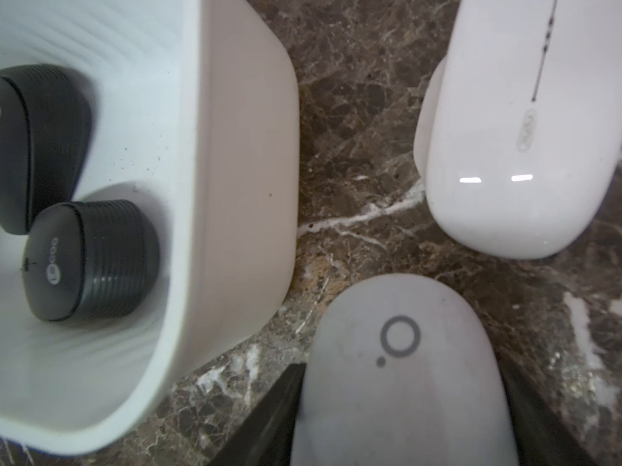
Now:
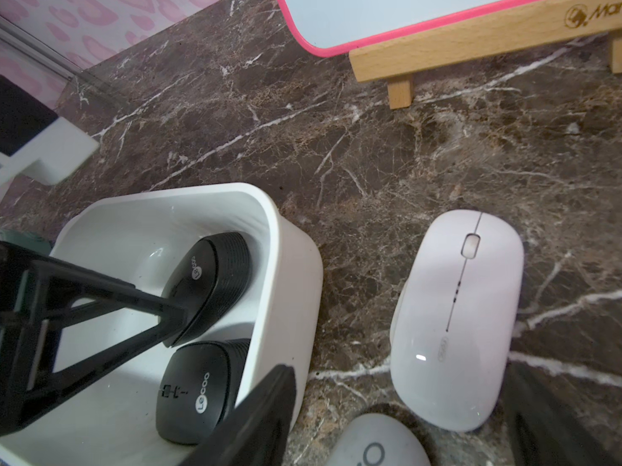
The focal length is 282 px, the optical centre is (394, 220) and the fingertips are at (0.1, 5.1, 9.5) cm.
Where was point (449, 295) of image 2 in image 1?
[535, 41]
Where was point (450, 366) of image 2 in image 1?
[538, 155]
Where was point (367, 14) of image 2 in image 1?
out of view
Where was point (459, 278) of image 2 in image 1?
[551, 14]
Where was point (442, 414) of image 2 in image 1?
[515, 234]
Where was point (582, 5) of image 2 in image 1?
out of view
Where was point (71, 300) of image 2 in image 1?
out of view
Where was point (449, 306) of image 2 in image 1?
[536, 60]
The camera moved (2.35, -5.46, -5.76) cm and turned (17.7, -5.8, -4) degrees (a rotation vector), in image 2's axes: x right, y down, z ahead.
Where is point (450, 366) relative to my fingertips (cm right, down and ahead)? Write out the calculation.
In image 1: (538, 155)
Lens distortion: small
Without the rotation = (538, 155) rotated by (-17.7, 5.8, 4) degrees = (575, 254)
Shift in x = 575 - 450 = 125 px
Pixels from centre = 575 - 394 = 181 px
Depth = (focal length × move right - pixels from centre × move ahead) / shift = (282 × 2.35 - 181 × (-5.76)) / 125 = (662.7 - (-1042.56)) / 125 = 1705.26 / 125 = 13.6 cm
Right of the camera ≈ 2.7 cm
Down from the camera ≈ 6.6 cm
Offset = (right, down, depth) - fingertips = (2.7, 6.6, 13.6) - (0.1, 5.1, 9.5) = (2.6, 1.5, 4.1) cm
Between the fingers? no
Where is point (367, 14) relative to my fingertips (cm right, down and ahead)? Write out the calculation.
In image 1: out of view, so can't triangulate
Depth ≈ 19.2 cm
Right of the camera ≈ -1.8 cm
Down from the camera ≈ -13.1 cm
Offset = (right, down, depth) - fingertips = (-1.8, -13.1, 19.2) - (0.1, 5.1, 9.5) = (-1.9, -18.2, 9.7) cm
Between the fingers? no
